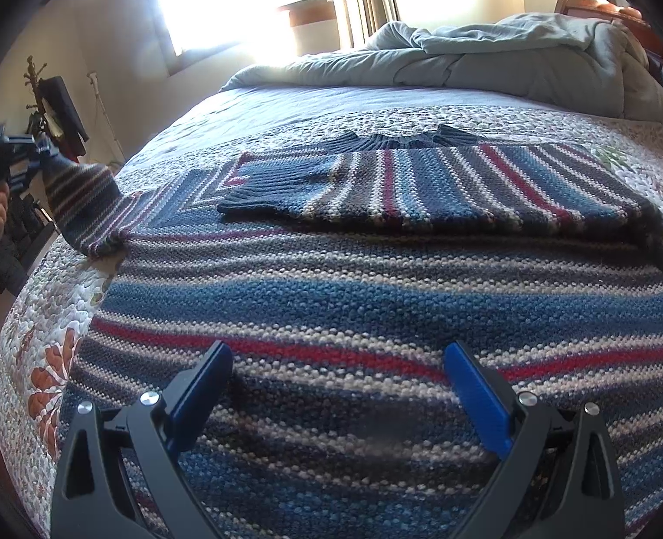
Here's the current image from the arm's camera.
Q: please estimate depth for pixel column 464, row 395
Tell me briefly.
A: About 7.9 centimetres from the camera.
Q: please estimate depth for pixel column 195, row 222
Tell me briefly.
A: Somewhere near 22.8 centimetres.
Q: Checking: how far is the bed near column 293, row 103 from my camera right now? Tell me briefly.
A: Somewhere near 66.6 centimetres.
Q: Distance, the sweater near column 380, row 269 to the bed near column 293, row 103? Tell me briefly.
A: Around 73.0 centimetres.
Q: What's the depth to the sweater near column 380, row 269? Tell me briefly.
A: Close to 14.1 centimetres.
